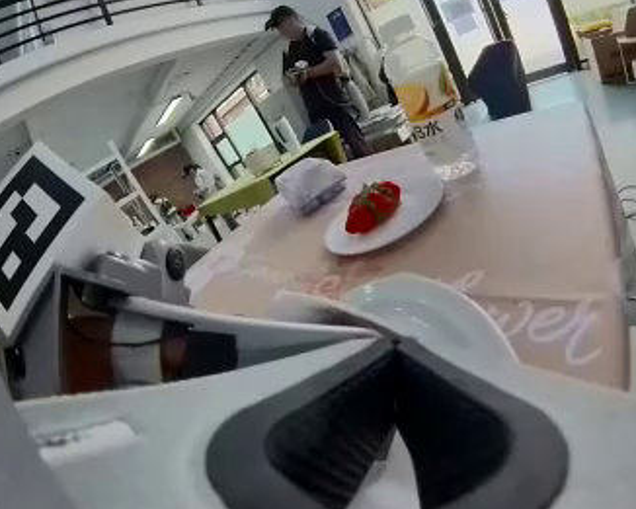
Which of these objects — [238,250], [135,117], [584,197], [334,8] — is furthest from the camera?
[135,117]

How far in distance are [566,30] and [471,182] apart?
4.236 metres

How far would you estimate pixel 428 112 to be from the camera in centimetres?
27.0

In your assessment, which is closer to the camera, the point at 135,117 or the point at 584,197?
the point at 584,197

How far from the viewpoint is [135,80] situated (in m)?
3.610

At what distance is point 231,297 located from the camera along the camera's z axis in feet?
1.317

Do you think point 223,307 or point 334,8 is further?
point 334,8

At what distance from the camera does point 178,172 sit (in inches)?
242.84

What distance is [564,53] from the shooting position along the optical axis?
7.457 ft

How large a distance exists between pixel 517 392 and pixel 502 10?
4.500m

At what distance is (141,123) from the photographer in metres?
4.888

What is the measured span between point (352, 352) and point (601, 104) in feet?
9.682

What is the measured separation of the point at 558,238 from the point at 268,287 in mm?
307

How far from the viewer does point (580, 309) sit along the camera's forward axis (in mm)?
121

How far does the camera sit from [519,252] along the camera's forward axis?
0.177 metres

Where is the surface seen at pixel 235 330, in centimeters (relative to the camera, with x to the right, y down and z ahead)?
(-3.0, 2.8, 11.1)

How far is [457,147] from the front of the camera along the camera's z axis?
0.283 m

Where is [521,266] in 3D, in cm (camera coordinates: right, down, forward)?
(13.3, 1.3, 16.8)

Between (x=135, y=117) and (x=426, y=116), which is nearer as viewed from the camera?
(x=426, y=116)

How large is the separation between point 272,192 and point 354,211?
1229 mm

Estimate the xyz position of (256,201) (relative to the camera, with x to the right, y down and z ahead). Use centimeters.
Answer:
(-34.2, -28.0, 163.8)

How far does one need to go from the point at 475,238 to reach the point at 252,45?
5.708m

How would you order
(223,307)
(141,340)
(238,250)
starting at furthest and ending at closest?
(238,250), (223,307), (141,340)
